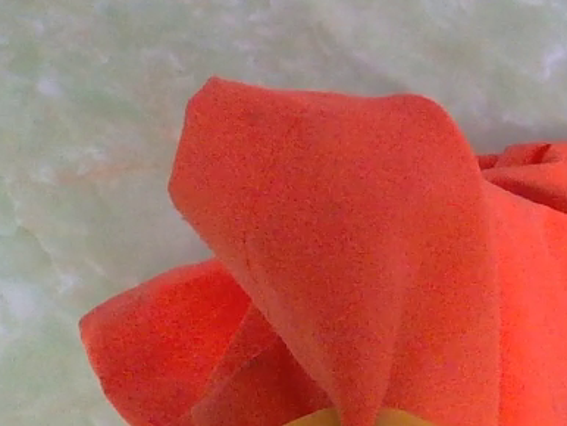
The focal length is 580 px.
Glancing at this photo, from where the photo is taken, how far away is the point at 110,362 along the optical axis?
22.1 centimetres

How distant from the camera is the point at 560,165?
0.294 meters

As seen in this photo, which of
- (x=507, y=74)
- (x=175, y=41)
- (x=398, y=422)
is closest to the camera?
(x=398, y=422)

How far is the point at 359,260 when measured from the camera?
0.108m

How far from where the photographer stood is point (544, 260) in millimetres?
259

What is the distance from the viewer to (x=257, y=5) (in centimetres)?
28.4

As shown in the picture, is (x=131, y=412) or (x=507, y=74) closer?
(x=131, y=412)

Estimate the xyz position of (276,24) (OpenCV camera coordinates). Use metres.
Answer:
(-0.003, -0.092, 0.285)

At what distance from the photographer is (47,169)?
9.67 inches

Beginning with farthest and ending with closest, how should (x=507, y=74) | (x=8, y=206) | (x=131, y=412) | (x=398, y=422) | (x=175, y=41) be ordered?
(x=507, y=74) → (x=175, y=41) → (x=8, y=206) → (x=131, y=412) → (x=398, y=422)

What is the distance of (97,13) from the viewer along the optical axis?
26.4 centimetres

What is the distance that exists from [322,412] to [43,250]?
182 millimetres

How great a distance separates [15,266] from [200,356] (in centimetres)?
8.0

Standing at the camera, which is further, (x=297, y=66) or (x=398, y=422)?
(x=297, y=66)

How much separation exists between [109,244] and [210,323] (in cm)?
5.6

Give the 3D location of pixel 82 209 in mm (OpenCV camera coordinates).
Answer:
(-81, -1, 246)

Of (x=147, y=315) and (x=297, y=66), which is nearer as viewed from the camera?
(x=147, y=315)

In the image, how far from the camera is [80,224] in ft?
0.802

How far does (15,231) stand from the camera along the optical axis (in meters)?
0.238

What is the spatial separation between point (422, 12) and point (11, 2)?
0.196m

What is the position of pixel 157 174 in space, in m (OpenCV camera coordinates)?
(-0.053, -0.017, 0.256)

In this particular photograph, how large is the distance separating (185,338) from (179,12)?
149mm

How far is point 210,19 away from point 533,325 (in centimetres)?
20.2
